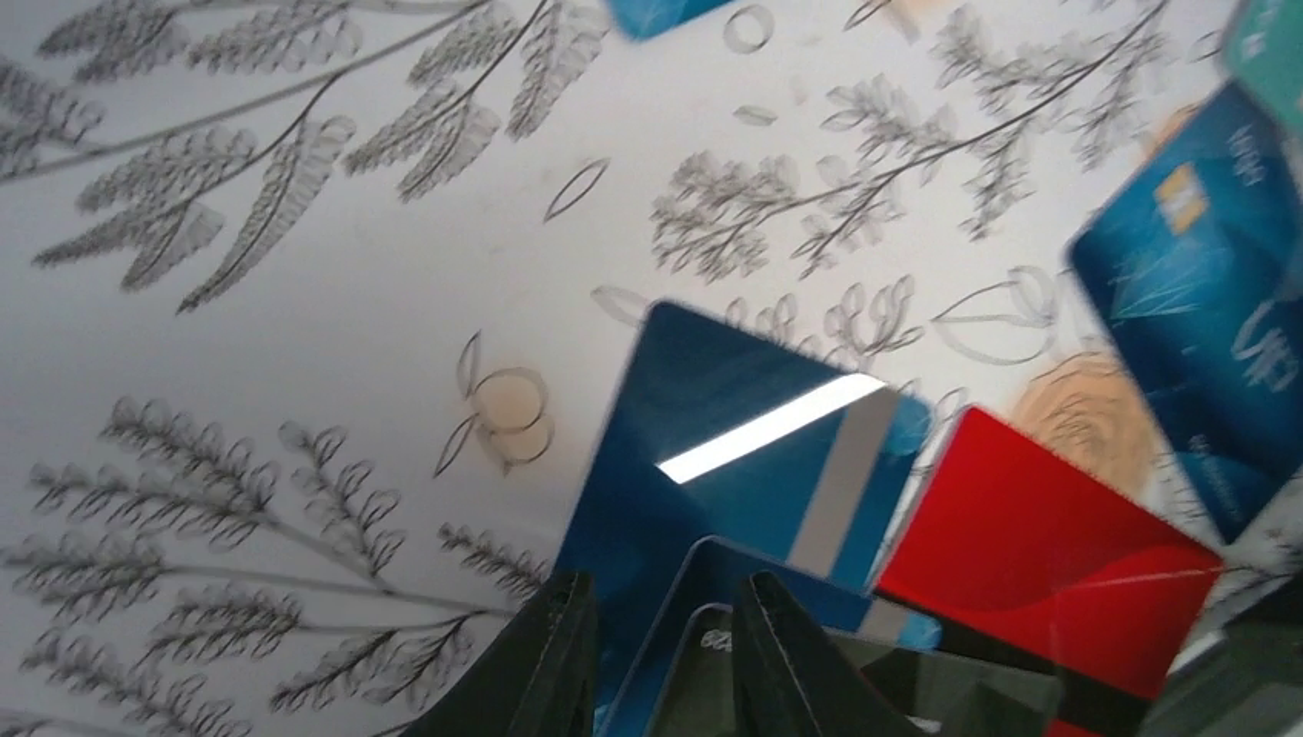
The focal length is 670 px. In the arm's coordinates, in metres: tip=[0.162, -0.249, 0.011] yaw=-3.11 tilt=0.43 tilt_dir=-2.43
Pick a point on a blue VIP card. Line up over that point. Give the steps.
Blue VIP card: pixel (758, 452)
Going straight down, the gripper lands at: (651, 583)
Offset right in the picture: about 0.018 m
Offset up in the picture: about 0.018 m
Picture right, in the arm's axes = (cos(yaw), sin(yaw)) = (cos(-3.11), sin(-3.11)) = (-1.000, -0.032)
Picture up, in the arm's axes = (-sin(yaw), cos(yaw)) = (0.032, -1.000)
Move = offset right * picture right + offset up * picture up = 0.018 * (-1.000, -0.032) + 0.018 * (0.032, -1.000) = (-0.017, -0.019) m
Target = tip + move = (0.162, -0.249) + (-0.017, -0.019) = (0.145, -0.268) m
Length of the move = sqrt((-0.017)^2 + (-0.019)^2) = 0.025 m
Lined up to begin with (within 0.02 m)? 0.025 >= 0.02, so no
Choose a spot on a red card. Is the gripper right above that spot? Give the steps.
Red card: pixel (1060, 582)
Going straight down, the gripper lands at: (651, 583)
Offset right in the picture: about 0.085 m
Offset up in the picture: about -0.016 m
Picture right, in the arm's axes = (cos(yaw), sin(yaw)) = (cos(-3.11), sin(-3.11)) = (-1.000, -0.032)
Picture up, in the arm's axes = (-sin(yaw), cos(yaw)) = (0.032, -1.000)
Move = offset right * picture right + offset up * picture up = 0.085 * (-1.000, -0.032) + (-0.016) * (0.032, -1.000) = (-0.086, 0.013) m
Target = tip + move = (0.162, -0.249) + (-0.086, 0.013) = (0.076, -0.236) m
Length of the move = sqrt((-0.086)^2 + 0.013^2) = 0.087 m
Lined up (within 0.02 m)? 0.087 >= 0.02, so no
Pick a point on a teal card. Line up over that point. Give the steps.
Teal card: pixel (1263, 34)
Going straight down, the gripper lands at: (651, 583)
Offset right in the picture: about 0.118 m
Offset up in the picture: about 0.086 m
Picture right, in the arm's axes = (cos(yaw), sin(yaw)) = (cos(-3.11), sin(-3.11)) = (-1.000, -0.032)
Picture up, in the arm's axes = (-sin(yaw), cos(yaw)) = (0.032, -1.000)
Move = offset right * picture right + offset up * picture up = 0.118 * (-1.000, -0.032) + 0.086 * (0.032, -1.000) = (-0.115, -0.090) m
Target = tip + move = (0.162, -0.249) + (-0.115, -0.090) = (0.047, -0.339) m
Length of the move = sqrt((-0.115)^2 + (-0.090)^2) = 0.146 m
Lined up to begin with (within 0.02 m)? 0.146 >= 0.02, so no
